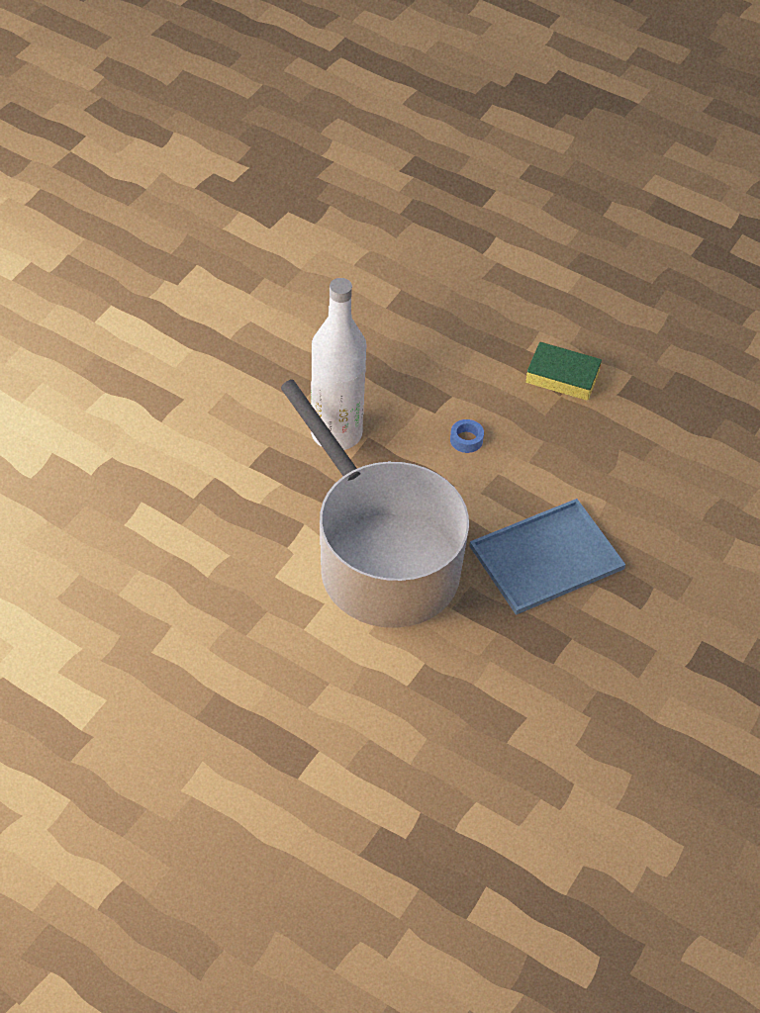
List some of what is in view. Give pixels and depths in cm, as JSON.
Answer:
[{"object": "sponge", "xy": [563, 371], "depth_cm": 266.2}]

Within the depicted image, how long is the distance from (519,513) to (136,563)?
546 mm

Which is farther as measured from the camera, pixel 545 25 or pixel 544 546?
pixel 545 25

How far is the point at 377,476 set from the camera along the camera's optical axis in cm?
244.8

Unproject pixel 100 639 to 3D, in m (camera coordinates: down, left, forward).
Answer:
(0.178, 0.374, 2.374)

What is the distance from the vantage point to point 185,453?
2576mm

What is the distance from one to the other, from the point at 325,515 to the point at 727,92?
124.0cm

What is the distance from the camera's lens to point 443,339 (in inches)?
107.62

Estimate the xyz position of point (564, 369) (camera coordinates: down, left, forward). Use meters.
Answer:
(-0.206, -0.277, 2.665)

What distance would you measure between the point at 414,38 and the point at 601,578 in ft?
3.97

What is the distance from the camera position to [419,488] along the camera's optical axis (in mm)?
2460

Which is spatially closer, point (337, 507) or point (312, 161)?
point (337, 507)

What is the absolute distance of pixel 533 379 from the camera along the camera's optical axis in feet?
8.77

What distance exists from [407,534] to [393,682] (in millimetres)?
243

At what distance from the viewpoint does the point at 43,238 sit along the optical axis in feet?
9.30

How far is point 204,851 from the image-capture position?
2.19 m

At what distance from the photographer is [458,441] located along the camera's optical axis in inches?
101.74

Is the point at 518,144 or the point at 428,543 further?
the point at 518,144
